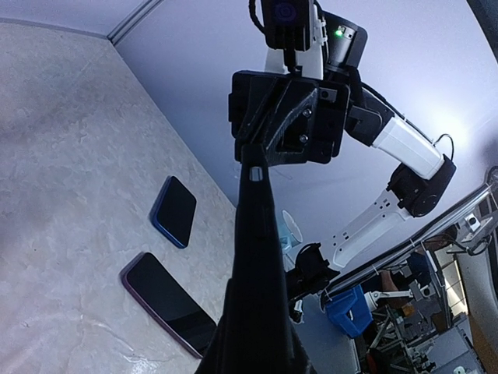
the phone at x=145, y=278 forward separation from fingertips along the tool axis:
164 millimeters
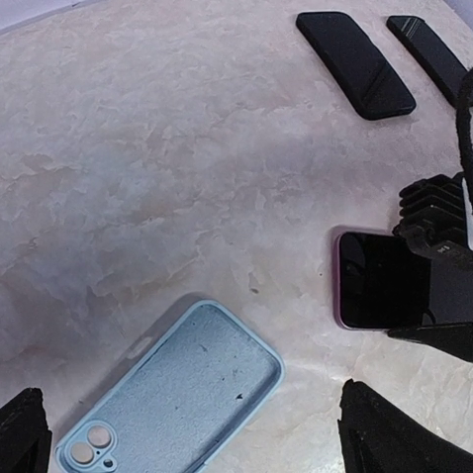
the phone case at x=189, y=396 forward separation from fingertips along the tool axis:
79 millimeters
